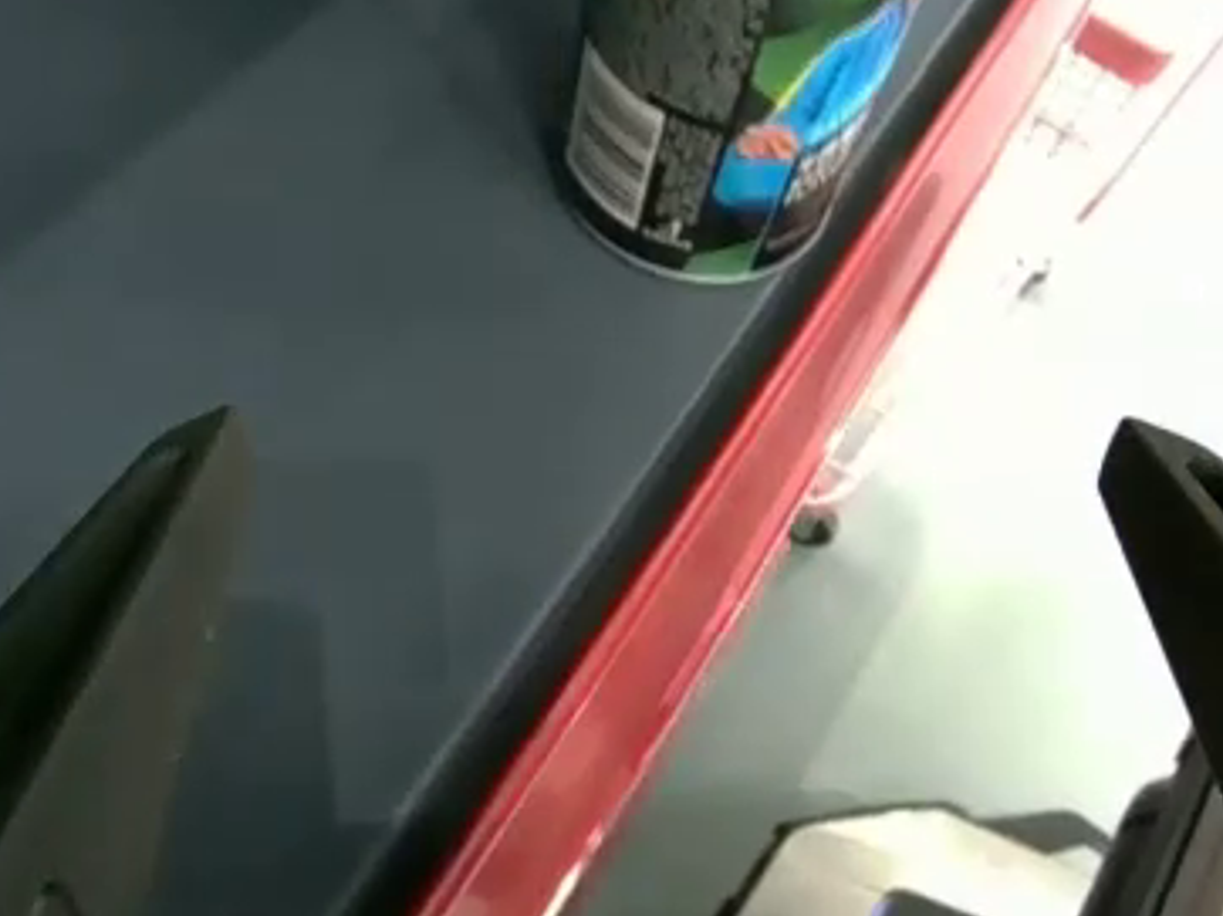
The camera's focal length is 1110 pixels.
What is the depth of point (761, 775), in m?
1.190
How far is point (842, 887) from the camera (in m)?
0.903
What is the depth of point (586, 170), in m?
0.243
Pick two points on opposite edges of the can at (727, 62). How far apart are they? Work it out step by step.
Real size ≈ 5.9 cm
Endpoints: (583, 40), (880, 86)
Size in pixels = √((880 - 583)² + (86 - 40)²) = 301 px
